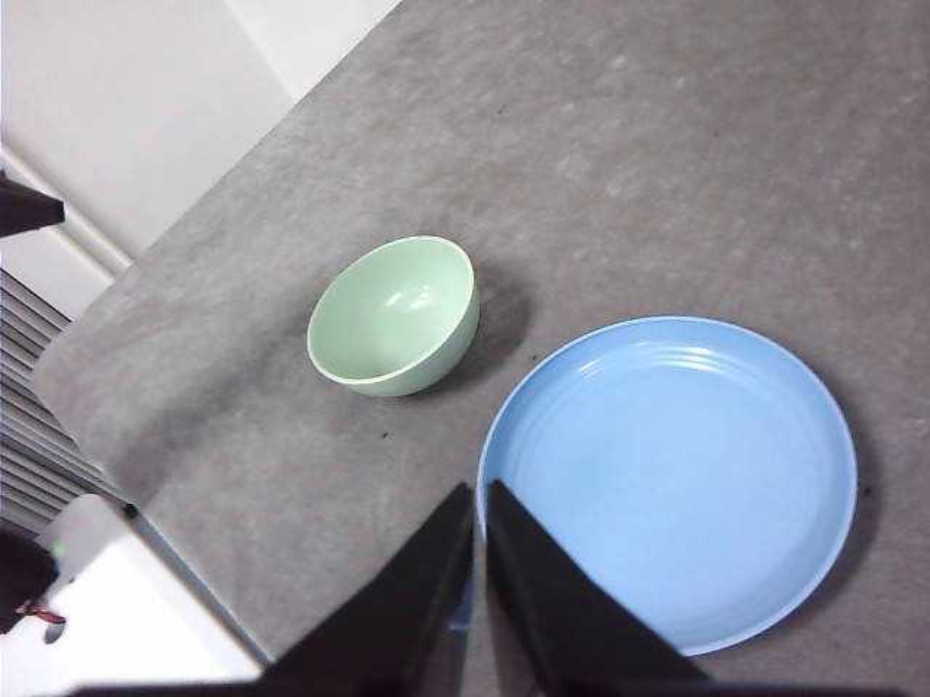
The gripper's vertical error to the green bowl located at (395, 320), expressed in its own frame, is 4.1 in down.
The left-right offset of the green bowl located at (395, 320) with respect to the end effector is 2.6 in to the left.
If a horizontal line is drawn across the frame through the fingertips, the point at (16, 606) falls below it.
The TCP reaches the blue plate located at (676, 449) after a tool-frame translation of 4.5 in to the right, 4.7 in down and 8.9 in forward.
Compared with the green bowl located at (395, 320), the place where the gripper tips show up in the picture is lower.
